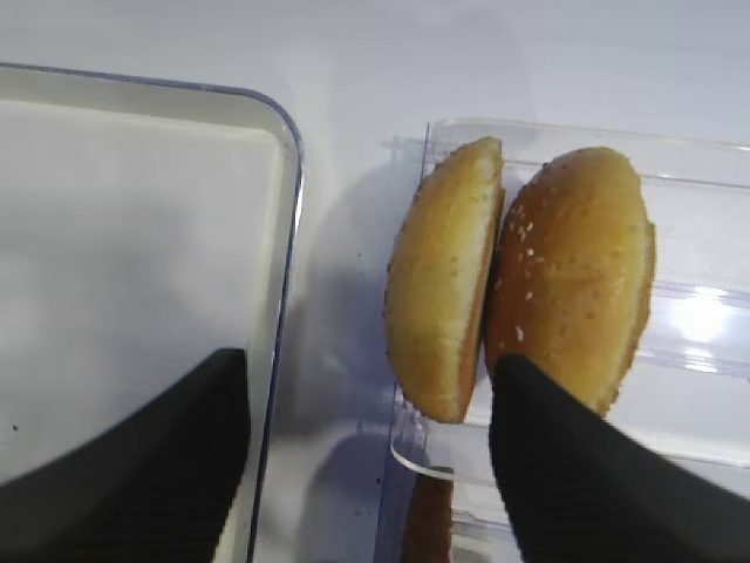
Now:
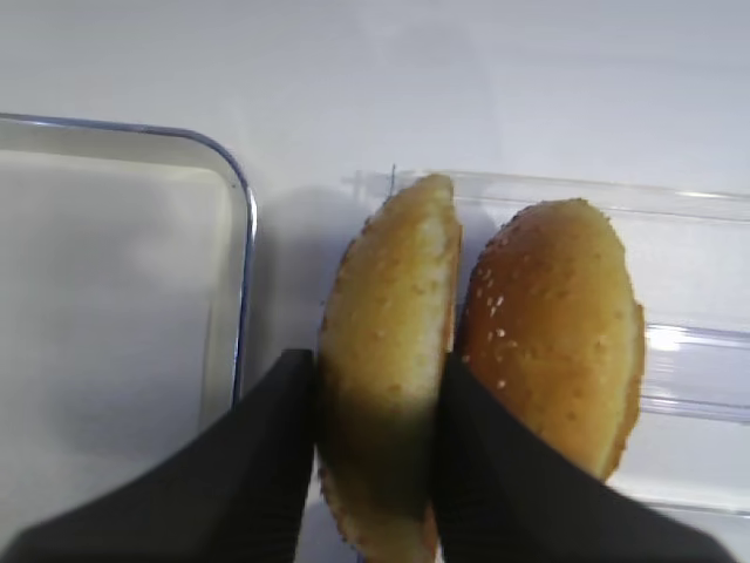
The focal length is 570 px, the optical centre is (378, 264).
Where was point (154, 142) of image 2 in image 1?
[217, 101]
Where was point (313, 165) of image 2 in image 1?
[357, 130]
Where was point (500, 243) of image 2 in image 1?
[532, 184]
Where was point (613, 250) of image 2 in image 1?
[630, 178]
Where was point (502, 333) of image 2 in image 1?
[531, 252]
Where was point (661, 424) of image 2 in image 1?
[669, 376]
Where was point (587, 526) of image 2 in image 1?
on the gripper
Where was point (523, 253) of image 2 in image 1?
[550, 186]
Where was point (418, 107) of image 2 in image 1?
[454, 79]
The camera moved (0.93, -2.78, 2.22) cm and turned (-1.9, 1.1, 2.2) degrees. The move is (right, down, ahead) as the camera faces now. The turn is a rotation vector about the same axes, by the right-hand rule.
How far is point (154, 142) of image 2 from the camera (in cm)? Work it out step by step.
Match in image 1: (217, 101)
Lens distortion: small
Without the rotation = (217, 101) rotated by (1.9, -1.1, -2.2) degrees = (197, 86)
Parallax in y = 86 - 142 = -56 px
Pixels from centre = 86 - 264 = -178 px
Depth = (focal length * move down - pixels from centre * move ahead) / parallax = (570 * (-2.78) - (-178) * 2.22) / (-56) = (-1584.6 - (-395.16)) / (-56) = -1189.44 / (-56) = 21.2 cm
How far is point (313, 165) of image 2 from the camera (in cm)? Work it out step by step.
Match in image 1: (357, 130)
Lens distortion: small
Without the rotation = (357, 130) rotated by (1.9, -1.1, -2.2) degrees = (340, 111)
Parallax in y = 111 - 165 = -54 px
Pixels from centre = 111 - 264 = -153 px
Depth = (focal length * move down - pixels from centre * move ahead) / parallax = (570 * (-2.78) - (-153) * 2.22) / (-54) = (-1584.6 - (-339.66)) / (-54) = -1244.94 / (-54) = 23.1 cm
